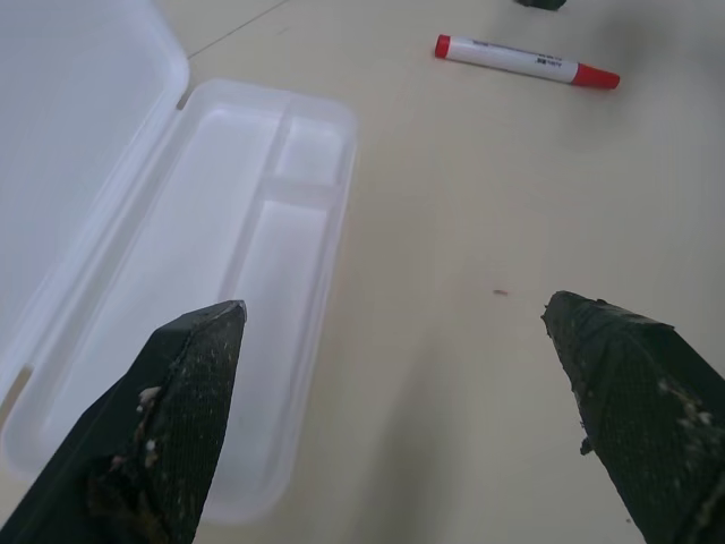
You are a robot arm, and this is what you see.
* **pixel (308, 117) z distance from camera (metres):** 0.256
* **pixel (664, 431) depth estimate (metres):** 0.065
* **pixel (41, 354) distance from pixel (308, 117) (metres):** 0.175
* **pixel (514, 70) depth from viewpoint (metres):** 0.312
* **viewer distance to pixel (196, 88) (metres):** 0.250
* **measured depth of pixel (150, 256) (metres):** 0.193
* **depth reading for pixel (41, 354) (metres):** 0.165
